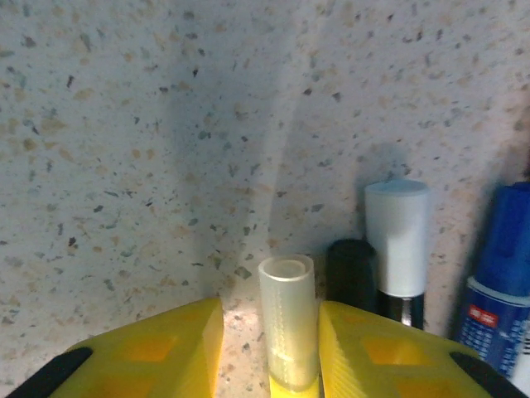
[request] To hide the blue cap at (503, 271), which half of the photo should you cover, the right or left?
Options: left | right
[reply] right
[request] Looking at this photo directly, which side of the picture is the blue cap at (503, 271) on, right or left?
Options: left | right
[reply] right
